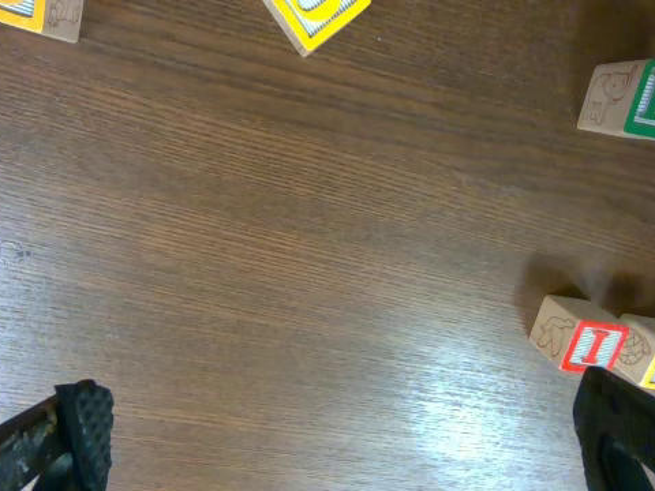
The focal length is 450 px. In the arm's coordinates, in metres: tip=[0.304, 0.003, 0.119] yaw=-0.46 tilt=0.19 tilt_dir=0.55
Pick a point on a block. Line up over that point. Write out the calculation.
Block: at (646, 90)
Going straight down, the gripper lands at: (301, 237)
Error right in the image ≈ 0.144 m
Error up in the image ≈ 0.070 m
Image right, in the arm's axes = (cos(yaw), sin(yaw)) = (cos(-0.46), sin(-0.46)) = (0.896, -0.444)
Image up, in the arm's axes = (-sin(yaw), cos(yaw)) = (0.444, 0.896)
Move = error right × image right + error up × image up = 0.144 × (0.896, -0.444) + 0.070 × (0.444, 0.896) = (0.160, -0.001) m
New position = tip + move = (0.304, 0.003) + (0.160, -0.001) = (0.464, 0.002) m
Distance to move = √(0.160² + (-0.001)²) = 0.160 m
Lined up already (within 0.02 m)? 0.160 ≥ 0.02, so no
